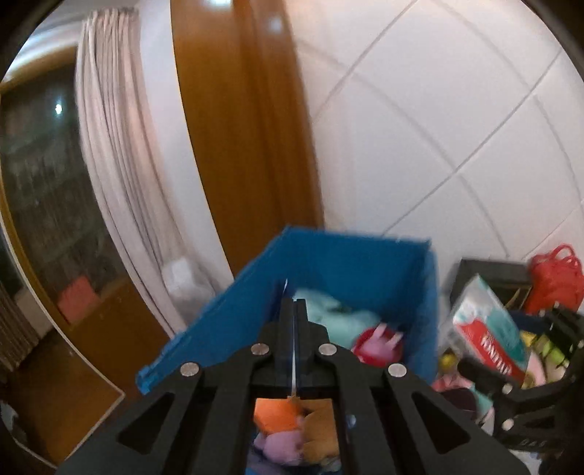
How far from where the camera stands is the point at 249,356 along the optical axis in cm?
7.5

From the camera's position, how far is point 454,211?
12.87 inches

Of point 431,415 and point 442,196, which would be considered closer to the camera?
point 431,415

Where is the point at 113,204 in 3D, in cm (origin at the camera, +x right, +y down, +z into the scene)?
(-84.6, -20.2, 80.8)

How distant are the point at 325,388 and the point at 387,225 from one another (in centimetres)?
43.4

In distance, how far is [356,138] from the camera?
382 millimetres

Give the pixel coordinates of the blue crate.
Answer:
[329,256]

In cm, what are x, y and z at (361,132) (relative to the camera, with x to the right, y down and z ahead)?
(13.2, -21.6, 36.9)

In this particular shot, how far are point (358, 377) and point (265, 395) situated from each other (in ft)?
0.11

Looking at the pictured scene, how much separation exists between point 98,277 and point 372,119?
1.49 m

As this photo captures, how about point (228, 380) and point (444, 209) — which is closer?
point (228, 380)

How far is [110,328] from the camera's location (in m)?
0.90

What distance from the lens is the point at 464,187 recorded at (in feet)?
0.96

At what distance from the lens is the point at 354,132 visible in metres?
0.38

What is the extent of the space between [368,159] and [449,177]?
159 millimetres

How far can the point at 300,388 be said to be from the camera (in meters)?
0.07

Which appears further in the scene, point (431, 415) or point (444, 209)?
point (444, 209)

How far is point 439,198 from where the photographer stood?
0.34m
